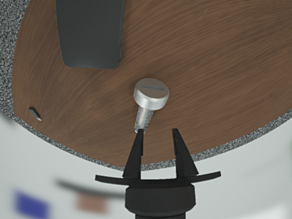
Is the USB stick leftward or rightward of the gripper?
Left.

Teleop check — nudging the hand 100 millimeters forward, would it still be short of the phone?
Nope.

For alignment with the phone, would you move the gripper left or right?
Left.

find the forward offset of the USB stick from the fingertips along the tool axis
40 millimeters.

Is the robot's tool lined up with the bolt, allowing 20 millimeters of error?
Nope.

